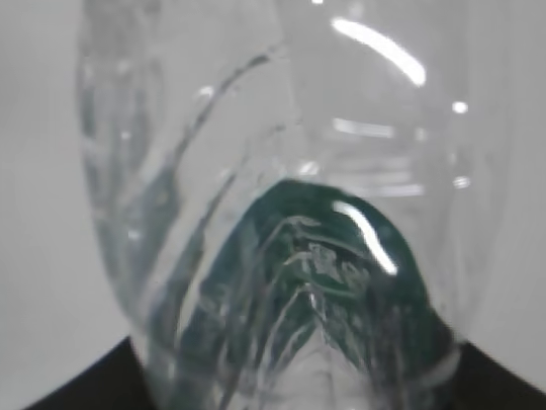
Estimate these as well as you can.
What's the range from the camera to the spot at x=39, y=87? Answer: 0.279m
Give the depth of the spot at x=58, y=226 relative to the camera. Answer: 0.296m
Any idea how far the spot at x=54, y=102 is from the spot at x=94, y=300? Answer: 0.128m
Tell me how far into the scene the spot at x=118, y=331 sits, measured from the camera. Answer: 0.359m
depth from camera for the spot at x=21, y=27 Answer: 0.265m
